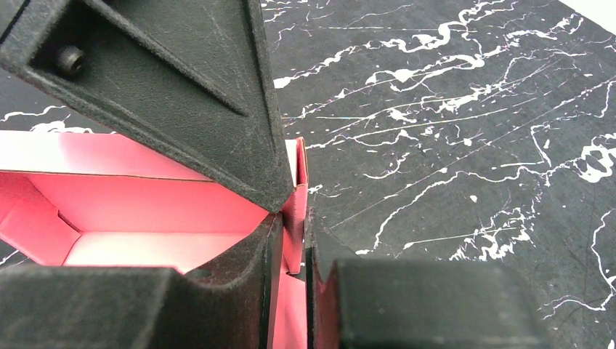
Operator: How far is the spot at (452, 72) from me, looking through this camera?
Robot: About 27.7 centimeters from the camera.
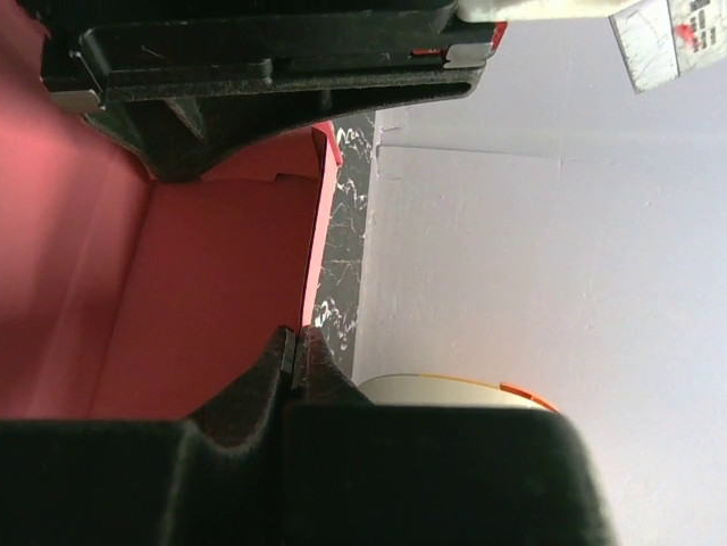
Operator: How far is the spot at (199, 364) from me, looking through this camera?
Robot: About 15.9 centimeters from the camera.
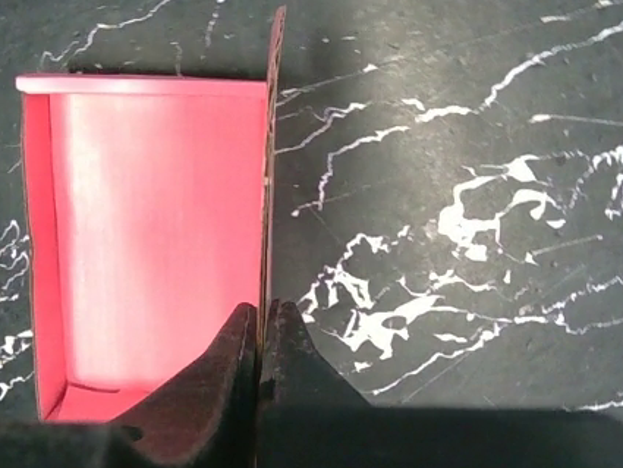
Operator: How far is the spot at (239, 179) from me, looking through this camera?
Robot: About 23.6 centimeters from the camera.
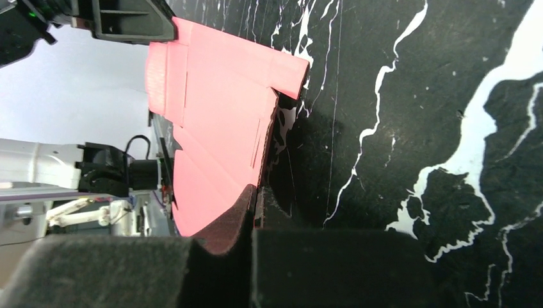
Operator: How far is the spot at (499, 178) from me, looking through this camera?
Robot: About 7.2 centimeters from the camera.
